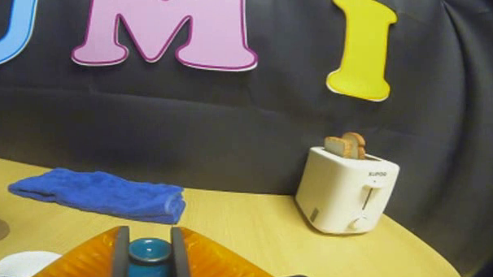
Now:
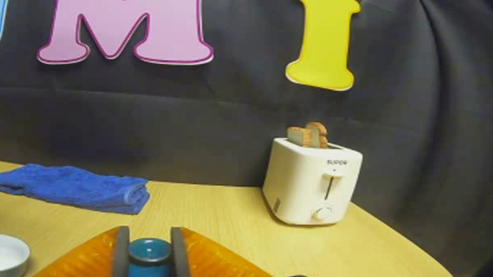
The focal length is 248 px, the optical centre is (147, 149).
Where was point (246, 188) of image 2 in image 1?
[280, 196]
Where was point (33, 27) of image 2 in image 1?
[67, 25]
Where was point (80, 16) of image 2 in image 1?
[119, 16]
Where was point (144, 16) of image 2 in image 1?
[186, 19]
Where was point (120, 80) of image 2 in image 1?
[160, 85]
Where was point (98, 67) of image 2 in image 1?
[136, 70]
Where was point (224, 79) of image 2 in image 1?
[265, 86]
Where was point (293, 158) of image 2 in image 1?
[335, 169]
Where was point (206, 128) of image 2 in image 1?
[246, 137]
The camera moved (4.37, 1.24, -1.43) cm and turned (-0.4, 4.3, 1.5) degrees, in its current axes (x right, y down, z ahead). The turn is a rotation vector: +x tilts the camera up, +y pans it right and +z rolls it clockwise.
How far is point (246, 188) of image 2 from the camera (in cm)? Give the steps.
Match in image 1: (280, 196)
Lens distortion: too large to triangulate
Estimated depth ≈ 54.1 cm
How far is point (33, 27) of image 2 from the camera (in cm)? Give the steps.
Match in image 1: (67, 25)
Lens distortion: too large to triangulate
Estimated depth ≈ 45.7 cm
